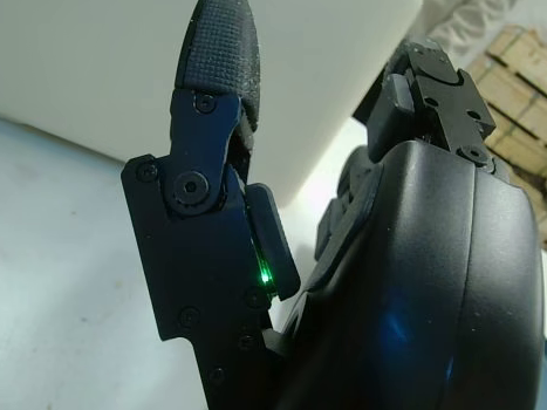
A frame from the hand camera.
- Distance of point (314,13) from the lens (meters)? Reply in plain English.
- 0.17 m or so.
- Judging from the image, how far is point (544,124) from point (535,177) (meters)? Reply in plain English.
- About 0.50 m apart.
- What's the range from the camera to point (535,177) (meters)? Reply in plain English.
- The depth is 3.28 m.
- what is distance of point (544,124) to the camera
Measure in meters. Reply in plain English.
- Depth: 3.13 m.
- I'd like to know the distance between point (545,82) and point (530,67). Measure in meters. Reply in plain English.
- Roughly 0.19 m in a straight line.
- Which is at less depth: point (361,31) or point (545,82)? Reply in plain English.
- Point (361,31).
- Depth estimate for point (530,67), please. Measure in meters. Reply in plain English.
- The depth is 3.08 m.
